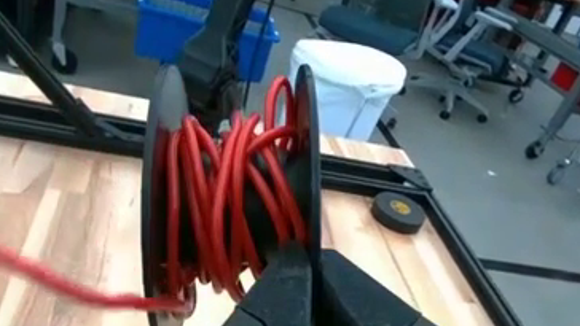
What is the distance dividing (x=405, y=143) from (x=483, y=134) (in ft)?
2.71

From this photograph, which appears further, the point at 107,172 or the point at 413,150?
the point at 413,150

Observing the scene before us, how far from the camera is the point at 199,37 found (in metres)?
0.65

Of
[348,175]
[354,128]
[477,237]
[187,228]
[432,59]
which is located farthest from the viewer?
[432,59]

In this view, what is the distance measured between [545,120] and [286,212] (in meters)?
4.55

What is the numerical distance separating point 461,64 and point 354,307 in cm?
386.9

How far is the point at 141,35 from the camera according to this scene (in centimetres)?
200.2

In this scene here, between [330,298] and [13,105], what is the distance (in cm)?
70.9

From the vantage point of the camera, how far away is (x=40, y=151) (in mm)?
640

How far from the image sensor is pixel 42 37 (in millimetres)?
2498

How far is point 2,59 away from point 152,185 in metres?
2.56

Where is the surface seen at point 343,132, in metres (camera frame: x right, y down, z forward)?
(0.198, -0.112, 1.965)

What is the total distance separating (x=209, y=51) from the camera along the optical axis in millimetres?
641

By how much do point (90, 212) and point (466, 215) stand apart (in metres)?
2.23

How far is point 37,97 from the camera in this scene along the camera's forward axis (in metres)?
0.73

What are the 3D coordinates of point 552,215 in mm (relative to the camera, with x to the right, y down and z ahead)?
(1389, 282, 2798)

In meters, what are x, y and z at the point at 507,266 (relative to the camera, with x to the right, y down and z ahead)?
(0.925, 0.444, 2.231)

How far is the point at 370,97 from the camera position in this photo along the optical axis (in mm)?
1881

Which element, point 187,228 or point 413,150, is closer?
point 187,228

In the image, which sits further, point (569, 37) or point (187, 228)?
point (569, 37)

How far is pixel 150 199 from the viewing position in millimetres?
117

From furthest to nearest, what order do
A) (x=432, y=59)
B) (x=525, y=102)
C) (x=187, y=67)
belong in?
(x=525, y=102) → (x=432, y=59) → (x=187, y=67)

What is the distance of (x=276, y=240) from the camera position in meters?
0.12
